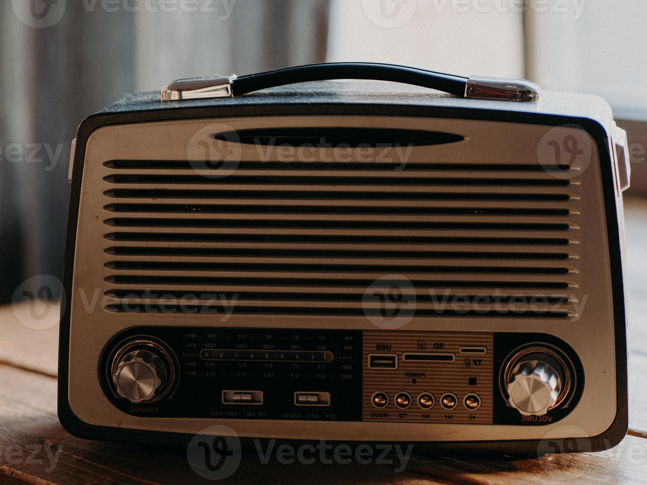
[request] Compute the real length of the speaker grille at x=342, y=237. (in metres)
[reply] approximately 0.217 m
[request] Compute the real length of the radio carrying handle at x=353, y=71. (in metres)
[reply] approximately 0.181 m
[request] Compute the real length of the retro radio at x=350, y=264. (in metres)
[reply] approximately 0.255 m
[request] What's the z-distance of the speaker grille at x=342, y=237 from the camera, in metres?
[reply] approximately 0.596 m
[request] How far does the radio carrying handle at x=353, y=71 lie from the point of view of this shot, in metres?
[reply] approximately 0.623 m
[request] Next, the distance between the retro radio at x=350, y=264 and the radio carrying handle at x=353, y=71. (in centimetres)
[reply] approximately 9.8 cm
